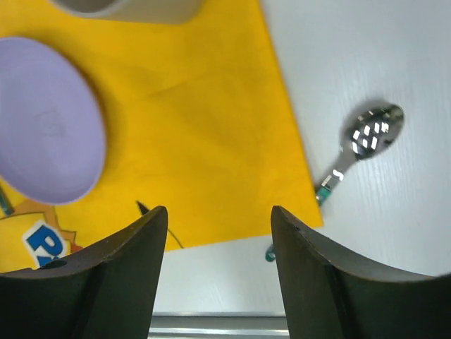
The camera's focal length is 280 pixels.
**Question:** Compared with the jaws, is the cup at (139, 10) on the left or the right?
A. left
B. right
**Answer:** A.

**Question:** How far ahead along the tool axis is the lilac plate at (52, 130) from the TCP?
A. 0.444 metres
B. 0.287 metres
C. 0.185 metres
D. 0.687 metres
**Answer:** C.

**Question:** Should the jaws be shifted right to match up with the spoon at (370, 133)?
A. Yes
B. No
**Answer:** A.

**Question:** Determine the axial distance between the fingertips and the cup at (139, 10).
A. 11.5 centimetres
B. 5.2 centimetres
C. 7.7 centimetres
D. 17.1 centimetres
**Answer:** A.

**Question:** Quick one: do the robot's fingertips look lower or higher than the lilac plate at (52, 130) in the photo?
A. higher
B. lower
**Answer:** B.

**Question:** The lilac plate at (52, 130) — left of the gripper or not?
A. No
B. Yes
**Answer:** B.

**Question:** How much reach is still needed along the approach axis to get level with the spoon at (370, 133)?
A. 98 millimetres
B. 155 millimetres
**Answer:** A.

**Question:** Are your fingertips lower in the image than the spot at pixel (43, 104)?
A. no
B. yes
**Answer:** B.

